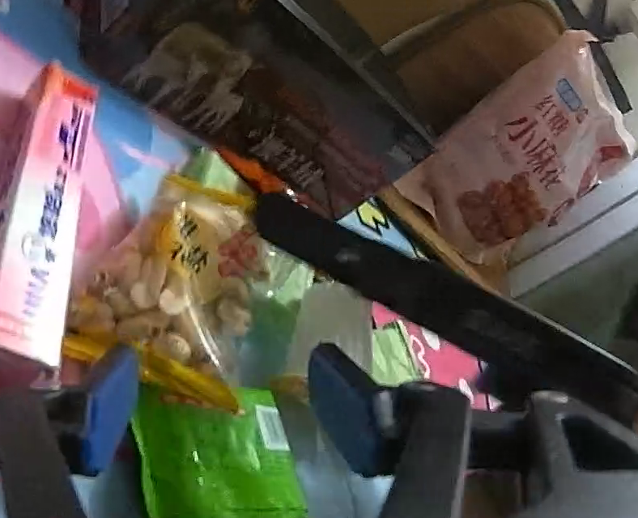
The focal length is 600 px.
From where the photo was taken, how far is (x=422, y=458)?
7.9 cm

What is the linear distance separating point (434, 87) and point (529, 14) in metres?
0.117

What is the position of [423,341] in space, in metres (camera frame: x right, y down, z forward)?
(0.073, 0.057, 0.408)

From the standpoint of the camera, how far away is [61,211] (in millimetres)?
161

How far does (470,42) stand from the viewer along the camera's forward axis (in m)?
0.518

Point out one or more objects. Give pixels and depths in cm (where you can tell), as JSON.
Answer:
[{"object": "green packet", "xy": [219, 464]}, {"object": "clear peanut bag", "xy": [170, 278]}, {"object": "pink snack bag", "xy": [526, 156], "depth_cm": 52.2}, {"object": "pink box", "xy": [40, 229], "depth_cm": 15.2}, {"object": "dark carton", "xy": [259, 91], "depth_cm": 27.7}]

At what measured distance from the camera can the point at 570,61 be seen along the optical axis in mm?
478

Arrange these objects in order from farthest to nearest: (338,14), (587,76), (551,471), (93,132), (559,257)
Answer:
(559,257)
(587,76)
(338,14)
(93,132)
(551,471)

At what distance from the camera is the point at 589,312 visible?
0.734 meters

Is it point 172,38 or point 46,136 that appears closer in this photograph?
point 46,136

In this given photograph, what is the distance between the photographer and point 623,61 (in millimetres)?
588

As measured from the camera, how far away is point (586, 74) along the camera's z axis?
1.593ft

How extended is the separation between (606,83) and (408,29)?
0.887 ft

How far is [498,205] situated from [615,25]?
0.767 ft

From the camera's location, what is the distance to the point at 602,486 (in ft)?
0.230

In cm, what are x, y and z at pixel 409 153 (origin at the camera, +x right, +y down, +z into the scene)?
(5.3, -6.0, 34.3)

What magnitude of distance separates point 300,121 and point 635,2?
439 mm

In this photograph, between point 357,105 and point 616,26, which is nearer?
point 357,105
